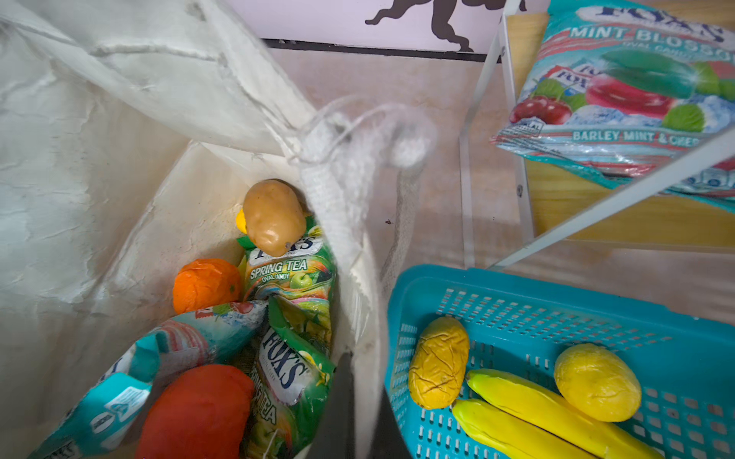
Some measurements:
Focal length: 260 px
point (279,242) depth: 0.26 metres
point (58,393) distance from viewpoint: 0.20 metres
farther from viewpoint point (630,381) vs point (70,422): point (630,381)
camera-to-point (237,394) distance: 0.18 metres
